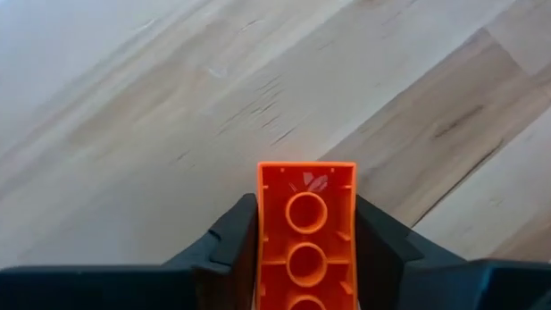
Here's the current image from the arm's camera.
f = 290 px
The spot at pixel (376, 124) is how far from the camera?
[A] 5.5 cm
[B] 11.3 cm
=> B
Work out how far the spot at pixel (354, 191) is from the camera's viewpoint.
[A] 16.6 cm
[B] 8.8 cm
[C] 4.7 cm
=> B
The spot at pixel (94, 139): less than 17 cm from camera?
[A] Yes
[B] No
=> A
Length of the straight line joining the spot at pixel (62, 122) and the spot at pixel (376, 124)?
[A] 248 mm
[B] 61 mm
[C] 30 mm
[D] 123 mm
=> D
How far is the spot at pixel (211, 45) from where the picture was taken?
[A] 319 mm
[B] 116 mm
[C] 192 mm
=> B
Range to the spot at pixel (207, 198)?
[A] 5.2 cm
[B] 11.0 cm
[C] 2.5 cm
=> B
